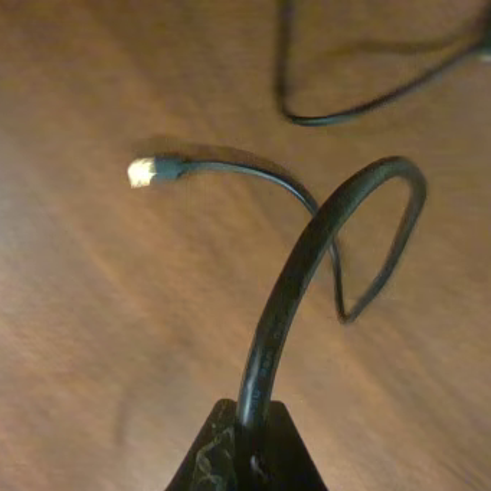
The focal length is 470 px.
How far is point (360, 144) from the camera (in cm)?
32.9
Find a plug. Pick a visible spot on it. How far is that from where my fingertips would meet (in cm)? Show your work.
Where the fingertips would meet: pixel (254, 425), depth ≈ 9.5 cm
Plug: pixel (160, 167), depth ≈ 31.0 cm
Forward = object depth - fingertip depth = 31.0 - 9.5 = 21.5 cm
Right of the fingertips ≈ -6.4 cm
Down from the fingertips ≈ -9.5 cm
Straight-line distance = sqrt(forward^2 + right^2 + down^2) = sqrt(21.5^2 + (-6.4)^2 + (-9.5)^2) = 24.4 cm
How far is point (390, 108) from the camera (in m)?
0.331
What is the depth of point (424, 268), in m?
0.336
